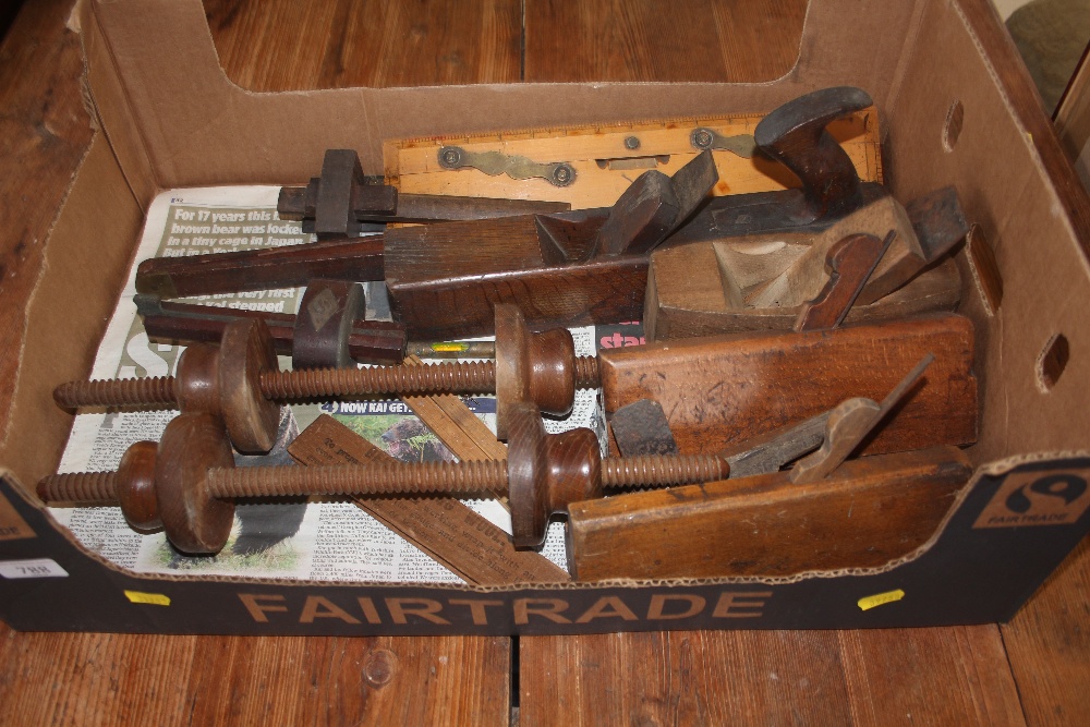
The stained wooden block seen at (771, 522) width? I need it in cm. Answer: ~5.5 cm.
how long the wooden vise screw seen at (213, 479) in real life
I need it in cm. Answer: ~39.5 cm.
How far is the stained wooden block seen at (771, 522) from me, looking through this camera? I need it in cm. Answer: ~75.0 cm.
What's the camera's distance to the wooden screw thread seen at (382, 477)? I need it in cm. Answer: ~78.1 cm.
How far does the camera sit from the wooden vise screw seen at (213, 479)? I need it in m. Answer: ~0.781 m.
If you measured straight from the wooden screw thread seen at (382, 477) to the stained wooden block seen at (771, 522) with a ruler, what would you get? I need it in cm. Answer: ~22.4 cm.
